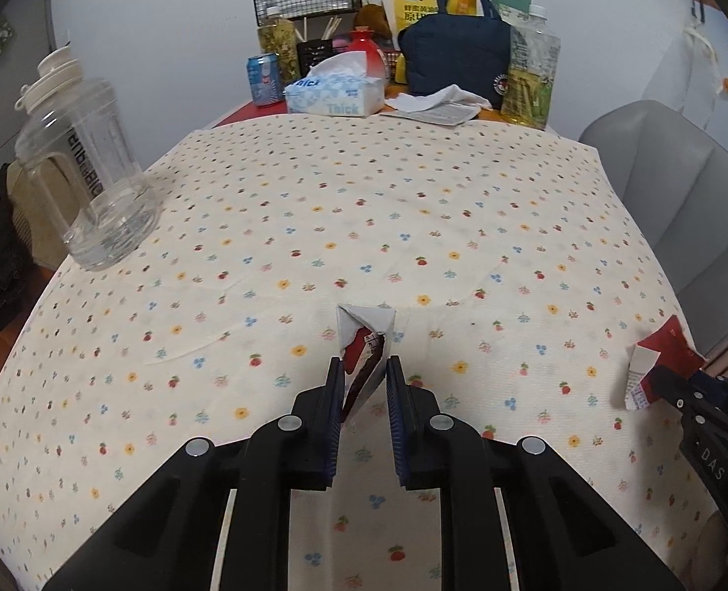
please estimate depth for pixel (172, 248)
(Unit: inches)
9.1

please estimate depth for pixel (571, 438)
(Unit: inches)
4.8

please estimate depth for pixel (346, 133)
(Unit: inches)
14.3

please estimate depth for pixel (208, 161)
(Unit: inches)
13.6

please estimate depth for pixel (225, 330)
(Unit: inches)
6.9

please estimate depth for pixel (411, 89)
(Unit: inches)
18.9

